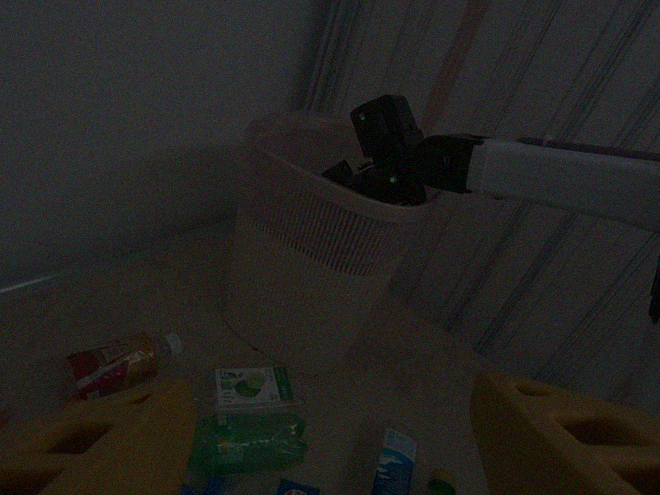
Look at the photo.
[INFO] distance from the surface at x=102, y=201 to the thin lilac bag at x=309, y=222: 44.1 cm
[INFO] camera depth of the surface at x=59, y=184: 61.8 cm
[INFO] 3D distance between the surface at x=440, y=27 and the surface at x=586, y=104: 27.6 cm
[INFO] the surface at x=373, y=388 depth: 60.2 cm
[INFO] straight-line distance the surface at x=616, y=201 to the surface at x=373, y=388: 40.2 cm
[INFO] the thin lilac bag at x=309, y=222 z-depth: 45.1 cm
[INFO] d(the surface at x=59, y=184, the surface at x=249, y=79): 39.5 cm
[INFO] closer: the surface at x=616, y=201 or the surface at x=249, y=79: the surface at x=616, y=201
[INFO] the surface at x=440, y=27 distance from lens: 70.7 cm
